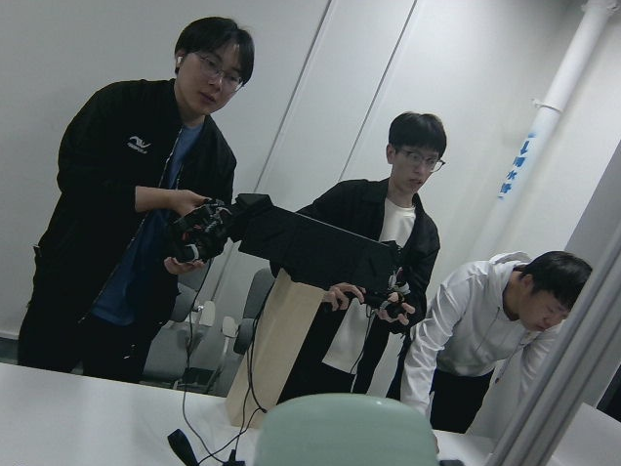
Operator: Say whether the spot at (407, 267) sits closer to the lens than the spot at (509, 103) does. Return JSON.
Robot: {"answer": true}
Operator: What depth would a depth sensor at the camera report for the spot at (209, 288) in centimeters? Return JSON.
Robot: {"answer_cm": 234}
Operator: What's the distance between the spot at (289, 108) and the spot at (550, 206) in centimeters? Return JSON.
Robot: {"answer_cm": 143}
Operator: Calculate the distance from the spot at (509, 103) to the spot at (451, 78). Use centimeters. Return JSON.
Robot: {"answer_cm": 42}
